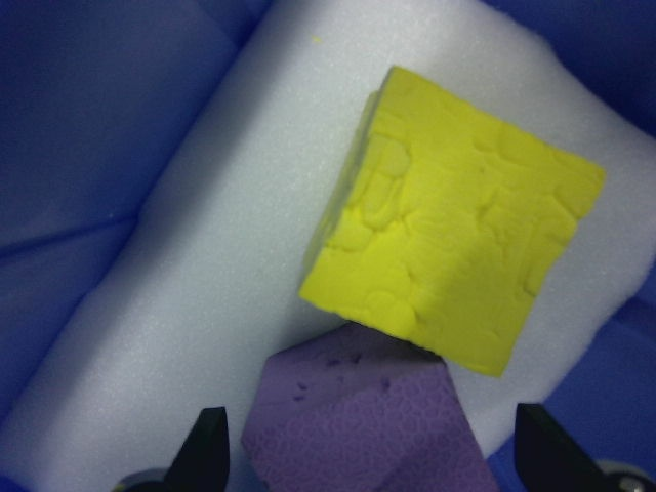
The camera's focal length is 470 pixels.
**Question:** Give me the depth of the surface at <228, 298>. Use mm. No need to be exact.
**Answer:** 175

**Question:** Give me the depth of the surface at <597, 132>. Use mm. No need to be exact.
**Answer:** 169

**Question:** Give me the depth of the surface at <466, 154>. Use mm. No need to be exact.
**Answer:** 117

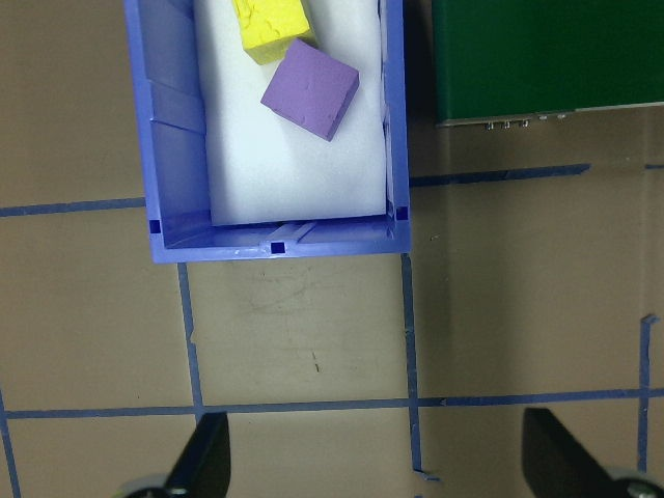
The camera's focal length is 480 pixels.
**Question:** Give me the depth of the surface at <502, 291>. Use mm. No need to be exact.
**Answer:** 489

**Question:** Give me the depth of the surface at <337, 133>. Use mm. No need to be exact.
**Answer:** 447

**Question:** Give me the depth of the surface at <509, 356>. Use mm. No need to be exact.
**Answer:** 499

